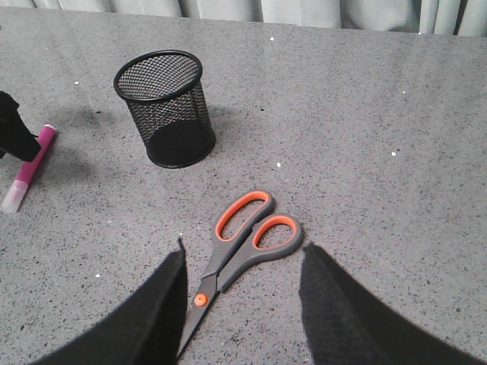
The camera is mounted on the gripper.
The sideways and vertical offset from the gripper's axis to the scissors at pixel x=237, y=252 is 0.5 centimeters left and 10.8 centimeters down.
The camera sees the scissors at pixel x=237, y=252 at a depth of 32.6 centimeters.
